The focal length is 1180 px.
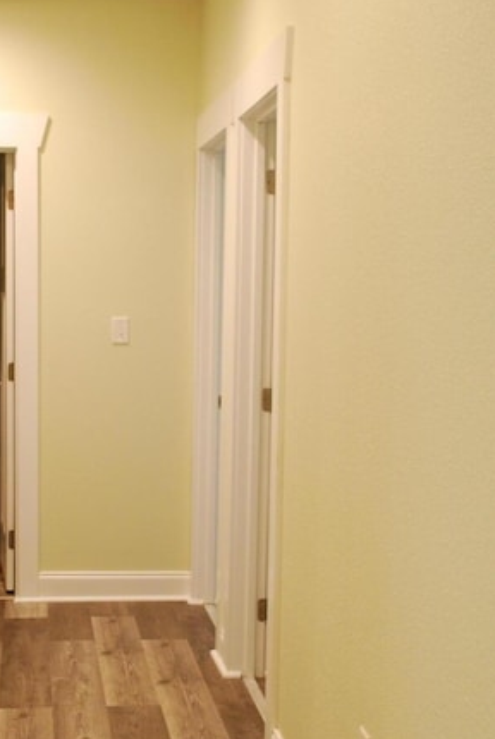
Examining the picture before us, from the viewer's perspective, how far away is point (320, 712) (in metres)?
2.88

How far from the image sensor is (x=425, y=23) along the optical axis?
7.01 ft

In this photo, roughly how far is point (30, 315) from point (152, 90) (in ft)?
3.56

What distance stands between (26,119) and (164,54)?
645 millimetres

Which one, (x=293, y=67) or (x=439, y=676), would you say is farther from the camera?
(x=293, y=67)

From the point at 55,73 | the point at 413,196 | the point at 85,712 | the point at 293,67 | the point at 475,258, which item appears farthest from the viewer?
the point at 55,73

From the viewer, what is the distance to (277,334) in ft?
11.2

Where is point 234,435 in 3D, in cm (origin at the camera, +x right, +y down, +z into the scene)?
(-5, 23, 414)

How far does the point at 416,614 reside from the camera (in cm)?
214

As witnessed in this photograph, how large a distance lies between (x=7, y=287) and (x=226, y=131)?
128cm

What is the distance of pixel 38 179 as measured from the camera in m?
4.92

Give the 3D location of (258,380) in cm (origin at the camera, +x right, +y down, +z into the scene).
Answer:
(3, 4, 401)

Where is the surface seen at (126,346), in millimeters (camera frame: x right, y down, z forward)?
(-527, -100, 5075)

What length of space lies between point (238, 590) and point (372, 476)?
1.82m

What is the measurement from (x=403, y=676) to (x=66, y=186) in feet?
10.6

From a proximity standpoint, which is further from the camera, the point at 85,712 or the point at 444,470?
the point at 85,712

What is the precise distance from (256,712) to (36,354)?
1.88 m

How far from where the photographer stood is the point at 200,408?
497cm

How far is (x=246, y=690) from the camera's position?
407 cm

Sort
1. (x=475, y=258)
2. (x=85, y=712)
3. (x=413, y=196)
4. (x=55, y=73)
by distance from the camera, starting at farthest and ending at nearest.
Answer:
(x=55, y=73) > (x=85, y=712) > (x=413, y=196) > (x=475, y=258)

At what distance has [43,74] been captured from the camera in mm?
4895

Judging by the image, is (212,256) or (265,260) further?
(212,256)

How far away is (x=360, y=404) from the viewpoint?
255 cm
